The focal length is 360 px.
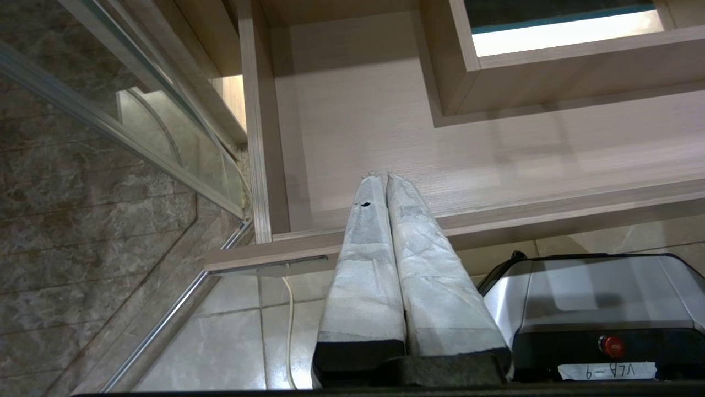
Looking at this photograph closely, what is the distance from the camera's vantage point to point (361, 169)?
0.52 m

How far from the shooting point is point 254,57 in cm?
43.0

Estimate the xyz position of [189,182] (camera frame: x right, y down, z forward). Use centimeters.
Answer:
(-22.4, -3.3, 49.2)

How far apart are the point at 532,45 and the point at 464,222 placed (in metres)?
0.47

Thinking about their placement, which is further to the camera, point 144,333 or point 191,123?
point 144,333

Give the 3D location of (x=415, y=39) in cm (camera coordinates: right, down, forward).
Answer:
(10.1, -26.5, 56.9)

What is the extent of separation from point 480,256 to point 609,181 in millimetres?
279

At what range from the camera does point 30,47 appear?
0.848ft

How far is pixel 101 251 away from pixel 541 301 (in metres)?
0.82

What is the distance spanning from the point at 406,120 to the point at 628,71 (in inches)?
11.89

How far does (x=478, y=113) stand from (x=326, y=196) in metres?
0.26

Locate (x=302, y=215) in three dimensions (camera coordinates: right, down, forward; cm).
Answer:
(-7.2, 1.3, 51.0)

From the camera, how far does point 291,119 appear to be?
1.776 feet

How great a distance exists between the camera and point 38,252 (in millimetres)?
741

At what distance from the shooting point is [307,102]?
0.55 m

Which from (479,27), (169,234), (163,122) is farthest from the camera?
(169,234)

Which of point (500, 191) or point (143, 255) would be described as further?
point (143, 255)

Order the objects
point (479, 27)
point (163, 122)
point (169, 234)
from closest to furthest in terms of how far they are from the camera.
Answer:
point (163, 122) < point (479, 27) < point (169, 234)

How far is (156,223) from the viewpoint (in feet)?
2.48

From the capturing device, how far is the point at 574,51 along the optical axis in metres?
0.42

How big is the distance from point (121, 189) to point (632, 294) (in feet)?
3.08

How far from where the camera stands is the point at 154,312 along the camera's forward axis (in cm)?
70.8
